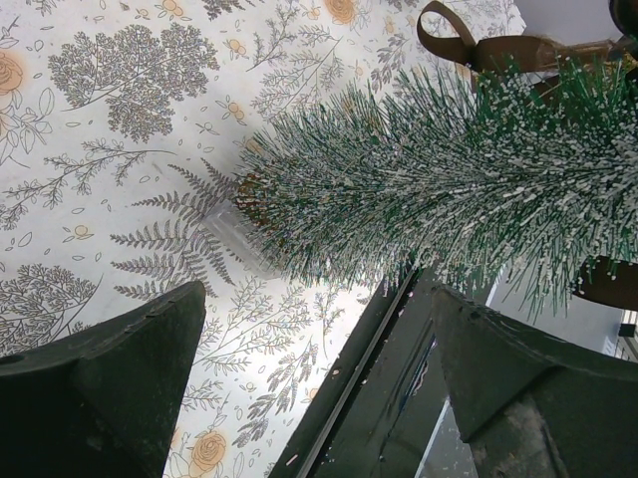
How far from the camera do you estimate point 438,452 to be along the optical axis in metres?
0.443

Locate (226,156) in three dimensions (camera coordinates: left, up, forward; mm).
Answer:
(82, 75, 339)

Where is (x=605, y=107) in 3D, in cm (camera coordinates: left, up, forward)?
(-10.0, 4.8, 13.5)

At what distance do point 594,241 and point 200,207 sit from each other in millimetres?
270

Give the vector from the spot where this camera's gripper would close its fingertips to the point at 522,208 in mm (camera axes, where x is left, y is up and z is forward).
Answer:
(-82, 33, 3)

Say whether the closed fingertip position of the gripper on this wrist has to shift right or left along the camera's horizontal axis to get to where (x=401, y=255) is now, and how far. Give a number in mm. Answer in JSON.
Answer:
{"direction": "right", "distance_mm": 45}

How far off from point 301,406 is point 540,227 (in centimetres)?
27.7

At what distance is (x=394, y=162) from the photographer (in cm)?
19.5

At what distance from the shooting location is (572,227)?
5.72 inches

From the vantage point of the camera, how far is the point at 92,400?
0.077 metres

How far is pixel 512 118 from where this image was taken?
154 millimetres

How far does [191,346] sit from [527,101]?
15.7 centimetres

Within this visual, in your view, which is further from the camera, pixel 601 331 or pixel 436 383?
pixel 601 331

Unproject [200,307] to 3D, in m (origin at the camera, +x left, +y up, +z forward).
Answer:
(0.045, -0.024, 0.147)

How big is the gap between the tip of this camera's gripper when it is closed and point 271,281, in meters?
0.206

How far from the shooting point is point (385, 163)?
19.8 centimetres

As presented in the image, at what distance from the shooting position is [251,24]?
1.205ft

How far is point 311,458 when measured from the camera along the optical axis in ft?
1.181

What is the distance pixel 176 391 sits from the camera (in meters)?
0.123

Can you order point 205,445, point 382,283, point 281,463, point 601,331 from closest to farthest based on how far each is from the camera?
point 205,445
point 281,463
point 382,283
point 601,331

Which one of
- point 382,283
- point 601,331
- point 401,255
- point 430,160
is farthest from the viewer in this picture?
point 601,331

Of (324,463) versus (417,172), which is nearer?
(417,172)

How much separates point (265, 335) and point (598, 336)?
671 millimetres

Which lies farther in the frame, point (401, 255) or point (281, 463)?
point (281, 463)

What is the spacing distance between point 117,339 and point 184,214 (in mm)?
238

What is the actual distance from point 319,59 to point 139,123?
0.671ft

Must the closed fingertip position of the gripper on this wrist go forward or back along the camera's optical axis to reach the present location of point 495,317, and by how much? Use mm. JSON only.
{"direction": "back", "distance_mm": 42}
